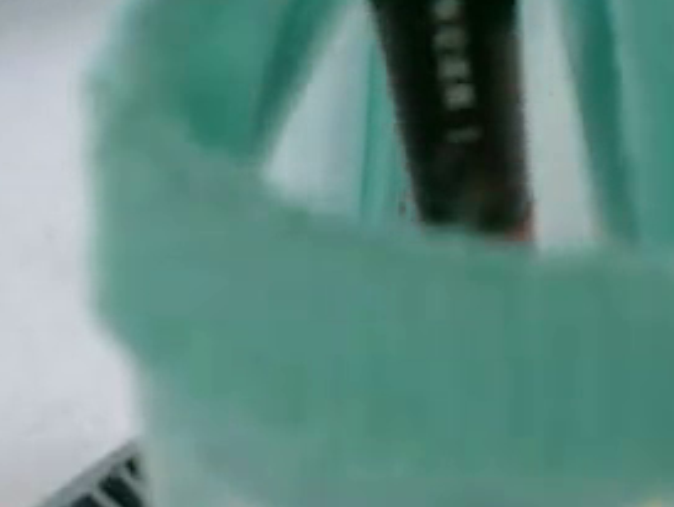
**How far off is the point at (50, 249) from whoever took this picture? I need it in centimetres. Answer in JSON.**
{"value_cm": 34.8}

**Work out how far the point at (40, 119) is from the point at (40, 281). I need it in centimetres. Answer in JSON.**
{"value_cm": 8.4}

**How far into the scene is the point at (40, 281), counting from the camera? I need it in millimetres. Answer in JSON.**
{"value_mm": 338}

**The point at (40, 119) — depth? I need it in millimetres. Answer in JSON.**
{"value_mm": 398}

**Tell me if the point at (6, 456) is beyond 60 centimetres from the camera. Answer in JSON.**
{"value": false}

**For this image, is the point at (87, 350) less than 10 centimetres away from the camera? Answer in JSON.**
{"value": false}

